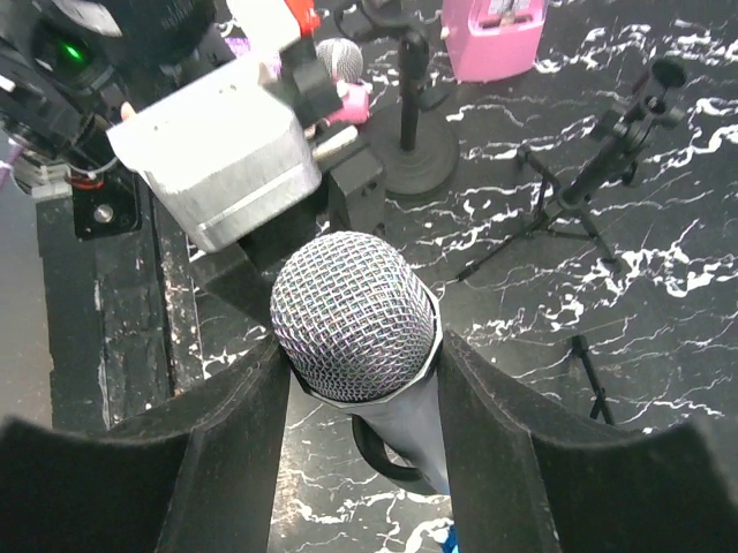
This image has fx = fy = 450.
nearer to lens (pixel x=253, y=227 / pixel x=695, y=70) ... pixel x=253, y=227
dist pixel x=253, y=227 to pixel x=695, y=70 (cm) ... 61
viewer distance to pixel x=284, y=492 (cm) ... 43
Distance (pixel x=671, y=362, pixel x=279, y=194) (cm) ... 47
